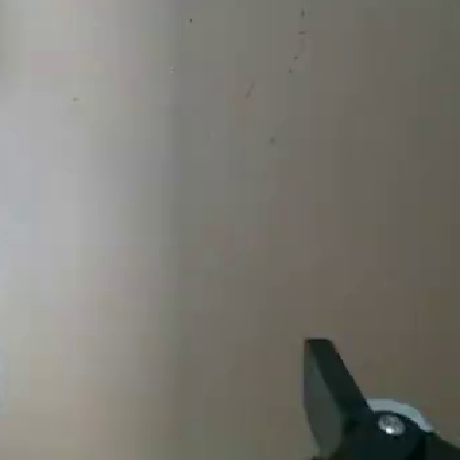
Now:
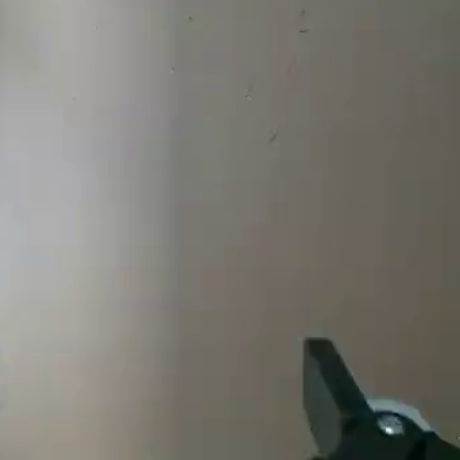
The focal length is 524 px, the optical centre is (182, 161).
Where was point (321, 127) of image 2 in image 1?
[319, 128]
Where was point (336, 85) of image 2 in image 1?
[333, 86]
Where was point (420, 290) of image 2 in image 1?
[418, 290]
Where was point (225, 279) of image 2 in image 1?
[224, 280]
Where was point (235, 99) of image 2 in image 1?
[232, 100]
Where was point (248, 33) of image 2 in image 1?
[246, 35]
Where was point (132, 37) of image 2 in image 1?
[130, 39]
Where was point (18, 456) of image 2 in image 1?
[18, 457]
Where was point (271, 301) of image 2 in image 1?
[270, 302]
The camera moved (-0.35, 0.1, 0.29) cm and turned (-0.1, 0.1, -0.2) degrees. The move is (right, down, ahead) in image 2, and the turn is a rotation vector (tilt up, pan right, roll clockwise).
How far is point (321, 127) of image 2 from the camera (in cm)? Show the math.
Same point in image 1: (319, 128)
Lens distortion: small
With the camera's turn undone = (319, 128) rotated by (0.1, -0.1, 0.2) degrees = (318, 128)
Parallax in x = 318 - 321 = -3 px, too small to triangulate
Depth ≈ 57.7 cm
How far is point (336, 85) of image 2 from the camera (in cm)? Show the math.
Same point in image 1: (333, 86)
Lens distortion: small
With the camera's turn undone = (333, 86) rotated by (0.1, -0.1, 0.2) degrees = (332, 86)
Parallax in x = 332 - 336 = -4 px, too small to triangulate
Depth ≈ 57.1 cm
